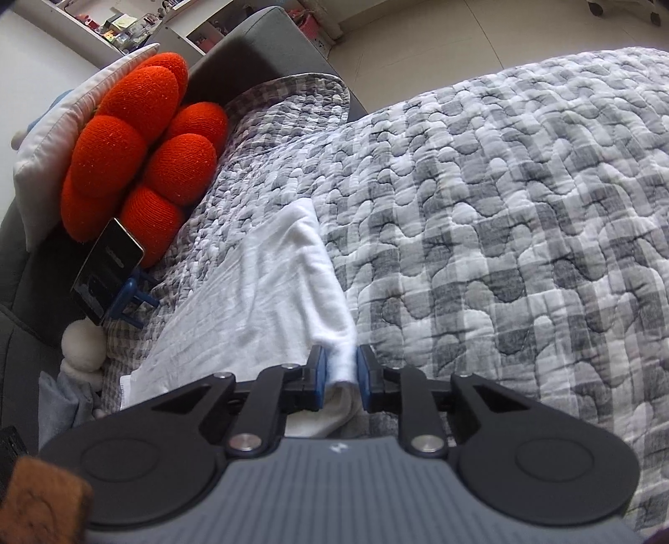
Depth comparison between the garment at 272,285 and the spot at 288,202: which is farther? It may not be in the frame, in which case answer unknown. The spot at 288,202
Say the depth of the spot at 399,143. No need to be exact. 0.22 m
